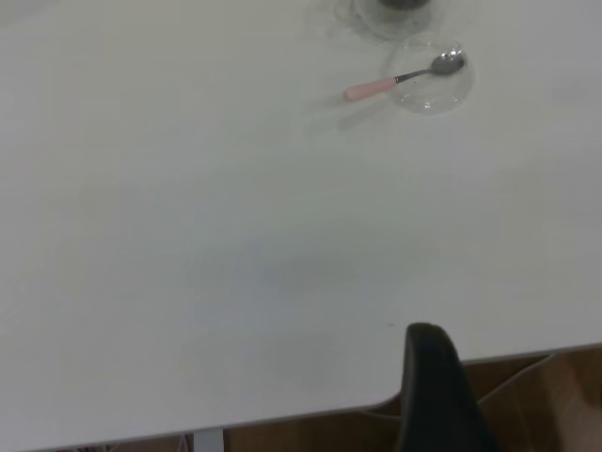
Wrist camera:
How far is the floor located at (546, 395) from me, looking through this camera? I need it in millimetres. Return JSON.
=> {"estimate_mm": 1249}
checking depth order, the point at (156, 381) or the spoon located at (395, 83) nearer the camera? Return JSON.
=> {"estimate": "point at (156, 381)"}
Compared with the point at (381, 264), is the point at (302, 90) closer to the camera? Return JSON.
=> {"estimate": false}
Where along the depth axis is the point at (456, 146), counting from the camera? I need it in millimetres. Return JSON.
=> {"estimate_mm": 544}
Which is nearer to us in this shot, the point at (489, 252) or the point at (532, 16)? Return JSON.
=> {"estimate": "point at (489, 252)"}
